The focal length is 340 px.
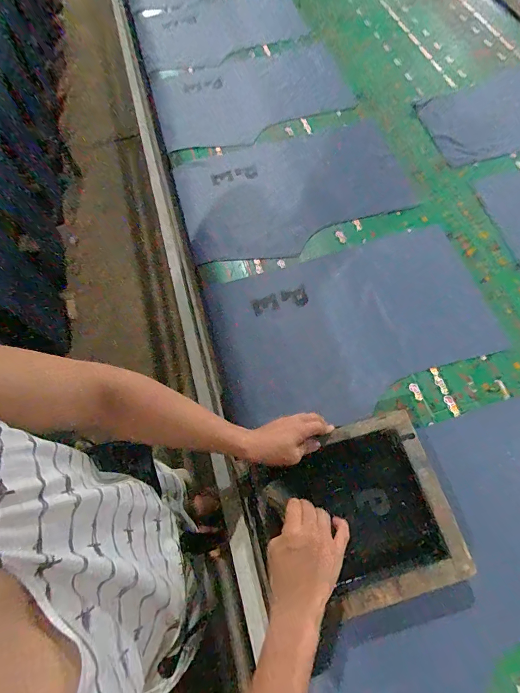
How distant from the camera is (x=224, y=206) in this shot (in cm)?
81.3

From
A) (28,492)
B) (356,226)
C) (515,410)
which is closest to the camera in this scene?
(28,492)

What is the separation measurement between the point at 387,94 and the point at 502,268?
0.495 m

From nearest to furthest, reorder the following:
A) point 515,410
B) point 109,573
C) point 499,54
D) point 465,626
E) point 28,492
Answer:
1. point 28,492
2. point 109,573
3. point 465,626
4. point 515,410
5. point 499,54

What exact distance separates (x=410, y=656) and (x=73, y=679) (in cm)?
47.6

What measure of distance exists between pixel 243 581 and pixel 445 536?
0.310m

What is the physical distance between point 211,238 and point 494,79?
0.978 meters

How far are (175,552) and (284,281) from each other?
532 millimetres

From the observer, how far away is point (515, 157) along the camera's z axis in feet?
2.952

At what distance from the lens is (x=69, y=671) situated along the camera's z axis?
22.5 centimetres

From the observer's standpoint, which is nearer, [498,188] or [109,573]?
[109,573]

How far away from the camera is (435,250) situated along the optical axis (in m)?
0.807

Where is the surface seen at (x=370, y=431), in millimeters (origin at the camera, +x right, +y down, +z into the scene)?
(184, 142, 572)

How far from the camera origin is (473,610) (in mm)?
507

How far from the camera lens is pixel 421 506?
21.02 inches

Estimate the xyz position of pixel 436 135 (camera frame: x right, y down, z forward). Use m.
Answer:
(0.449, -0.534, 0.872)

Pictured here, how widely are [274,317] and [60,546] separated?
22.11 inches

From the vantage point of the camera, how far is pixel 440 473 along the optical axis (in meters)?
0.593

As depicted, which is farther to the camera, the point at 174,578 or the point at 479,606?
the point at 479,606

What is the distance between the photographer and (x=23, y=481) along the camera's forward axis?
247 mm

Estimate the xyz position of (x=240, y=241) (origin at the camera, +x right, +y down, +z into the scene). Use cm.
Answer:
(-5.0, -26.4, 86.4)

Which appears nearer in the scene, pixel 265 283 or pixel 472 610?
pixel 472 610

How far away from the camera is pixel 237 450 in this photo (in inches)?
19.47
